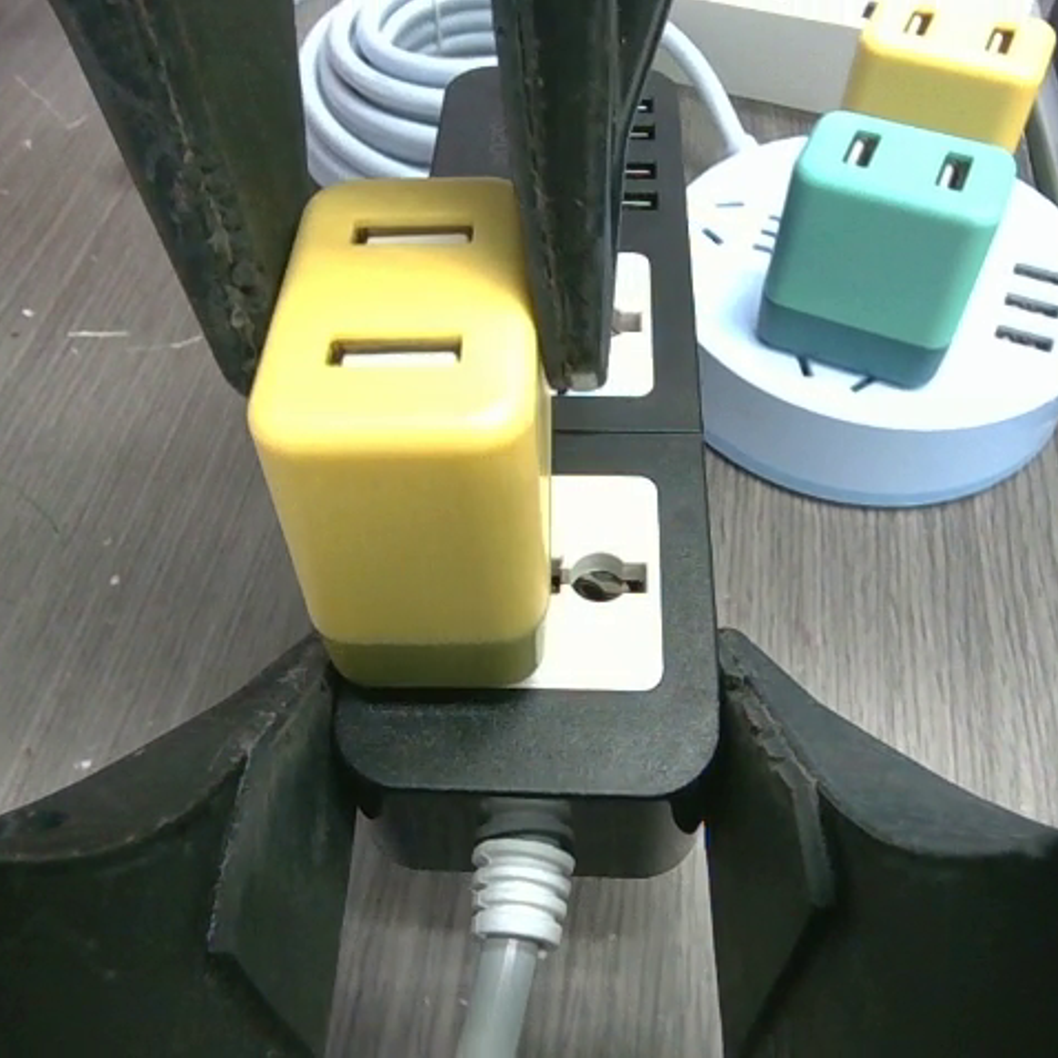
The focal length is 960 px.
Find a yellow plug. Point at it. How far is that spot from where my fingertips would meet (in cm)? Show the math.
Where the fingertips would meet: at (525, 648), depth ≈ 14.9 cm
Yellow plug: at (412, 428), depth ≈ 8.2 cm
Forward = object depth - fingertip depth = 8.2 - 14.9 = -6.7 cm
Right of the fingertips ≈ -0.9 cm
Down from the fingertips ≈ -2.7 cm
Straight-line distance = √(forward² + right² + down²) = √((-6.7)² + (-0.9)² + (-2.7)²) = 7.3 cm
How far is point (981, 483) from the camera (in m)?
0.23
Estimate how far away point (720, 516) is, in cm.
22.7
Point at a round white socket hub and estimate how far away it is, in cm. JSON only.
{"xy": [935, 439], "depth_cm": 20.7}
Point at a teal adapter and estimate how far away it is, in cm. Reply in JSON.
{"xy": [888, 240], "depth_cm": 18.3}
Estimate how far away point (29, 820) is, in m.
0.07
